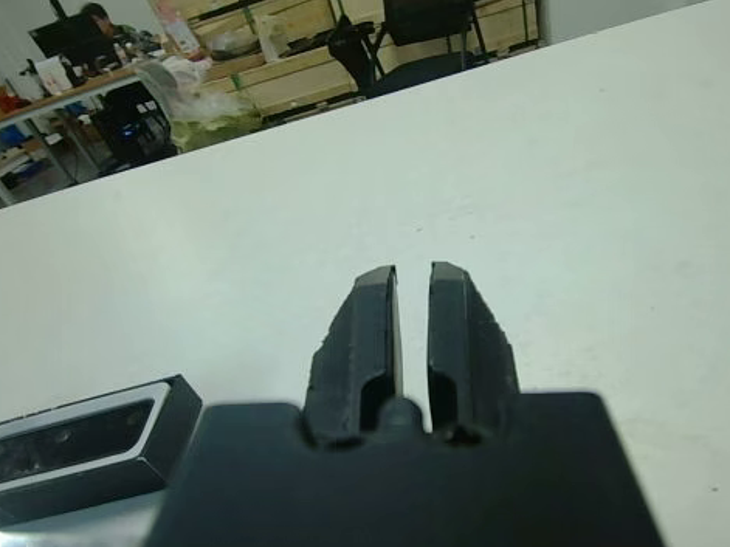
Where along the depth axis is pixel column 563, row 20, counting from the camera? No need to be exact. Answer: 239cm
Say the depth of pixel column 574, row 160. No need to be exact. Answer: 34cm
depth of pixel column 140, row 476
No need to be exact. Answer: 20cm
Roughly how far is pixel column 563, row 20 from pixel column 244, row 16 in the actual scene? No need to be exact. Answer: 186cm
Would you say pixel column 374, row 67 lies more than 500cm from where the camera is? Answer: no
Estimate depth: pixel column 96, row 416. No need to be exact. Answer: 22cm
